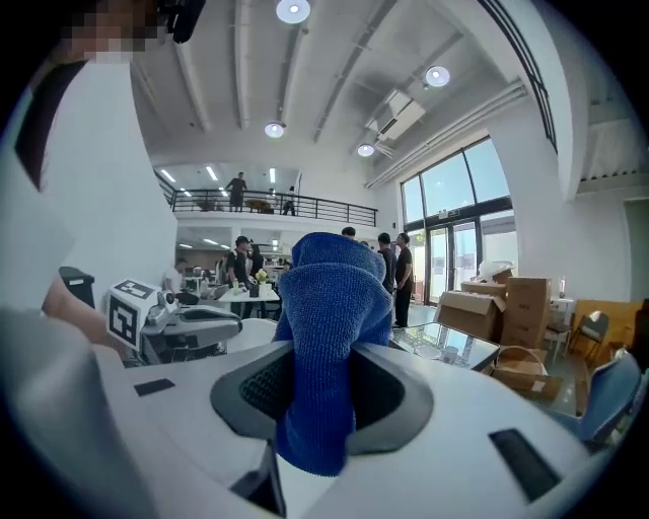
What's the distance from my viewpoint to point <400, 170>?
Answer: 4.691 m
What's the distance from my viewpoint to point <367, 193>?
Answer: 6.083 m
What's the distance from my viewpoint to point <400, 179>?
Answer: 4.980 m
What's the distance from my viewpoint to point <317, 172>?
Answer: 5.504 m
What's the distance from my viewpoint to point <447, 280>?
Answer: 3.563 m
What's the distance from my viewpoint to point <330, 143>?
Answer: 5.145 m
